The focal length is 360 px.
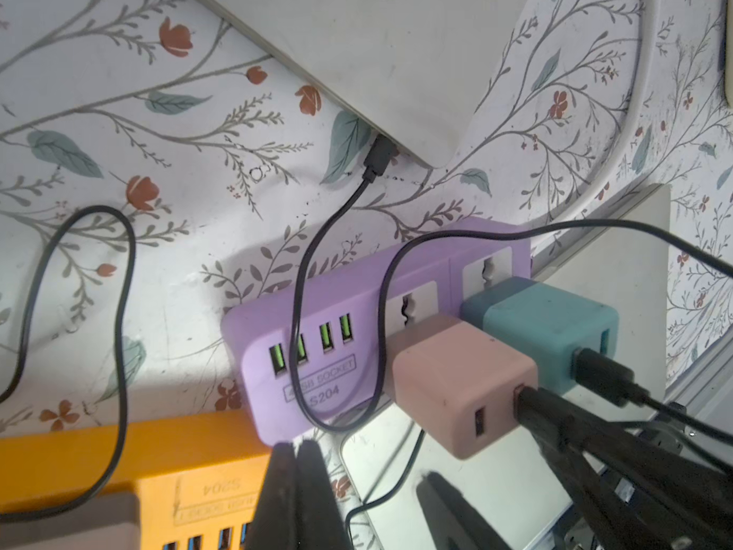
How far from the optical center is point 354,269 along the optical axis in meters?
0.166

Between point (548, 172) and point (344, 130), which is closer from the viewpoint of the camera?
point (344, 130)

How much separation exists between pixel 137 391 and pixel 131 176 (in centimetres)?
8.0

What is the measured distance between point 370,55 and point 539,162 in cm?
13.3

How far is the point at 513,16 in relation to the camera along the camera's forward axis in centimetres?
16.7

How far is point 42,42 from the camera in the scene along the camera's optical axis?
90mm

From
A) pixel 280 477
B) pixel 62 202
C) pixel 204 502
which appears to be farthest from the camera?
pixel 204 502

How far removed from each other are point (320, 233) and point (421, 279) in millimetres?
50

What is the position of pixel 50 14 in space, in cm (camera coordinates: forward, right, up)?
(9.0, -9.5, 7.5)

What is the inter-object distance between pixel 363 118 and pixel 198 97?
6.4 cm

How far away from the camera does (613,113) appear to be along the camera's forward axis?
0.249 m

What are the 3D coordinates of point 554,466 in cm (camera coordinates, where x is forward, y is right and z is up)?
(15.2, 6.9, -6.7)

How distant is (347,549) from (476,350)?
0.097 m

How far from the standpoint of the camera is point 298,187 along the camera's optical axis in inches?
5.79

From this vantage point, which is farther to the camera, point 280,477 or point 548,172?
point 548,172

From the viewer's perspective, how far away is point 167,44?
0.109 m

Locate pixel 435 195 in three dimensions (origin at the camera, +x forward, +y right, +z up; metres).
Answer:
(0.188, 0.033, 0.038)

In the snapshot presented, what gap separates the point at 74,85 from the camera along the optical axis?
97mm

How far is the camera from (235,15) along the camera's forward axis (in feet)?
0.351

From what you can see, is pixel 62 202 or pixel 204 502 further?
pixel 204 502

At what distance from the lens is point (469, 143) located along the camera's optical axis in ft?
0.628

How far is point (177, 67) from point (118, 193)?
46 millimetres

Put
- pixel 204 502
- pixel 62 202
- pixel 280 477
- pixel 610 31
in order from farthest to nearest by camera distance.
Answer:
pixel 610 31 → pixel 204 502 → pixel 62 202 → pixel 280 477
